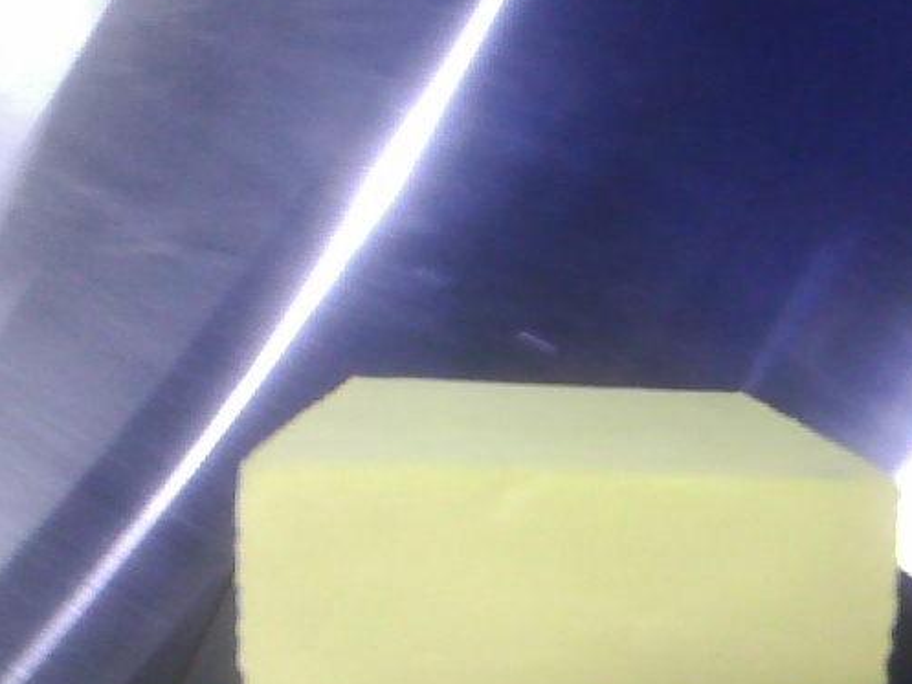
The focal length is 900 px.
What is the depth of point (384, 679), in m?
0.07
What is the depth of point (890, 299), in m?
0.16
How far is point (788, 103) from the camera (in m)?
0.16
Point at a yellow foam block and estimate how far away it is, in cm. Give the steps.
Position in the image: (551, 617)
Opposite edges: (243, 616), (890, 616)
Apparent size = 890 - 243 = 647 px
True size ≈ 5.3 cm
Distance from the camera = focal length * true size / apparent size = 900 * 5.3 / 647 = 7.4 cm
